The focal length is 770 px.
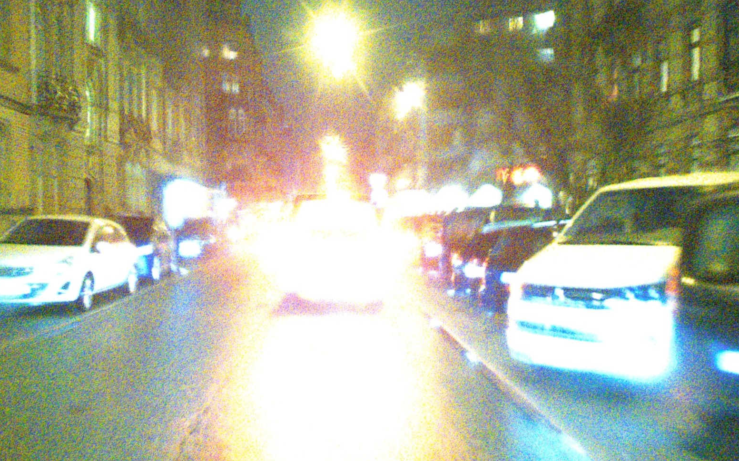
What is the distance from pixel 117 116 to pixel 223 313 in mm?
17949

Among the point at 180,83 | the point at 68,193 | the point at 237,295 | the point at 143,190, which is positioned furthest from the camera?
the point at 180,83

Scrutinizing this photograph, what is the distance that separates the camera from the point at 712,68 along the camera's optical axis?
24.4 metres

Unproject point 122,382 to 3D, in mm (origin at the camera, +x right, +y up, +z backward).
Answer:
(-2343, -1376, -7233)

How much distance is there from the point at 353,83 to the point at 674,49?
50.0 feet

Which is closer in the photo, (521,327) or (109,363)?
(521,327)

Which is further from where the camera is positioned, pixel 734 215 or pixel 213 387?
pixel 213 387

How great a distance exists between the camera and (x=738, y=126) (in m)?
23.1

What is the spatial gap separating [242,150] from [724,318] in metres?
69.1

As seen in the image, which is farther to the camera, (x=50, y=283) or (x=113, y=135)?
(x=113, y=135)

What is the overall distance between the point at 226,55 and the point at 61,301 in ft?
203

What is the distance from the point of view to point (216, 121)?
70.4m

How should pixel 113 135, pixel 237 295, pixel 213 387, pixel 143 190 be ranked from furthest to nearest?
pixel 143 190, pixel 113 135, pixel 237 295, pixel 213 387

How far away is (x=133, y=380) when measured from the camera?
287 inches

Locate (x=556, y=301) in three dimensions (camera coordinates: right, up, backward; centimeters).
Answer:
(174, -63, -724)

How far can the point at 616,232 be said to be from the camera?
7.31 m

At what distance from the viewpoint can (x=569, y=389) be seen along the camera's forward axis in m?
7.00

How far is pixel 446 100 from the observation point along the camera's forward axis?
66.3 metres

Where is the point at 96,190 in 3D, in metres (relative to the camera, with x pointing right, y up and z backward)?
(-9.58, 1.33, -26.72)

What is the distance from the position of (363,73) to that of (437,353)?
2944 centimetres

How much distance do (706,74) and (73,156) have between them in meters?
20.2

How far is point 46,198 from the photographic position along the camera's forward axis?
2188 centimetres

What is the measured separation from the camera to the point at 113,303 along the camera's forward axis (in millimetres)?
12902
